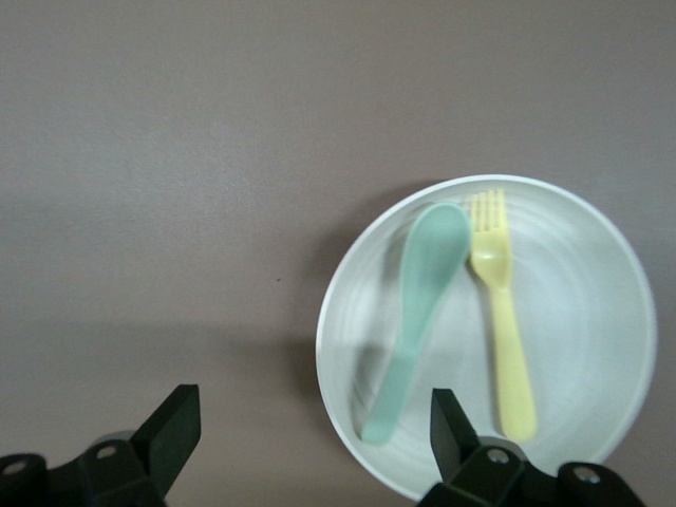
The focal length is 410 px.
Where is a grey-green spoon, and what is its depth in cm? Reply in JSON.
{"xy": [420, 317], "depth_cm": 24.1}
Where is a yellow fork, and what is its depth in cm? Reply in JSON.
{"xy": [505, 338], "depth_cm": 25.4}
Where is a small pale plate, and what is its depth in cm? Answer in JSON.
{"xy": [592, 317], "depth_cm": 26.1}
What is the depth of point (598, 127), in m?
0.256
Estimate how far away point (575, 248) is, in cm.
25.3
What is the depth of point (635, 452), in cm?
27.9
